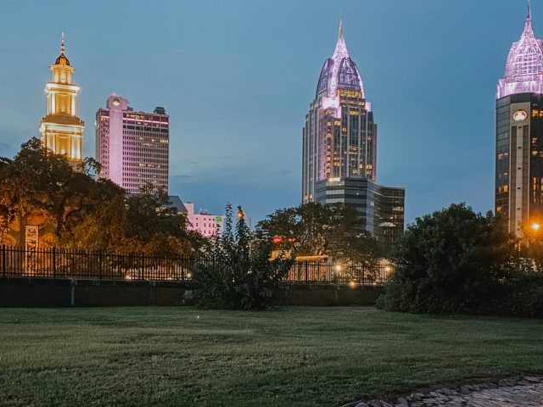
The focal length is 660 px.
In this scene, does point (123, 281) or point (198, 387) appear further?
point (123, 281)

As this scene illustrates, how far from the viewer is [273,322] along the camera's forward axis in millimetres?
14125

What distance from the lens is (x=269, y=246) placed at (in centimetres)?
2031

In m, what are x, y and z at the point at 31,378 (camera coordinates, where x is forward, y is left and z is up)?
(6.35, 2.31, -1.69)

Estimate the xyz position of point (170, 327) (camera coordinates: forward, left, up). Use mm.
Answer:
(12159, 1860, -2300)

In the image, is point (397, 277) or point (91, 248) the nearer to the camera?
point (397, 277)

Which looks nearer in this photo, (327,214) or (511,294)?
(511,294)

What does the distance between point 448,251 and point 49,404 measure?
15825 millimetres

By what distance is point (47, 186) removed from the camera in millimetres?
37829

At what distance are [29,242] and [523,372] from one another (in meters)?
42.9

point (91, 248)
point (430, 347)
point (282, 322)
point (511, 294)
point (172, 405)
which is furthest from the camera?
point (91, 248)

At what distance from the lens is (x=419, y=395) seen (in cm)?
629

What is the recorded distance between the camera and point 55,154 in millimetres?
41299

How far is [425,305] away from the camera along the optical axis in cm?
1981

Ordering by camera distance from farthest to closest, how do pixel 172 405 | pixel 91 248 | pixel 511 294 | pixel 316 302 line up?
pixel 91 248 → pixel 316 302 → pixel 511 294 → pixel 172 405

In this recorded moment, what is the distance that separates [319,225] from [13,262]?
31.2 m

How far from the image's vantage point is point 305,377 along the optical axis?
6.73m

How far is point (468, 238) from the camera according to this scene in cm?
1968

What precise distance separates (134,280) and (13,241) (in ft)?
80.4

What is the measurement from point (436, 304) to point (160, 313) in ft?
27.4

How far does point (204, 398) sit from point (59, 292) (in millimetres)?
15349

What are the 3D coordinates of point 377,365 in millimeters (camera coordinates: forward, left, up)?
(7627, -1236, -1877)

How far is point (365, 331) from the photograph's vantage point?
12459 mm
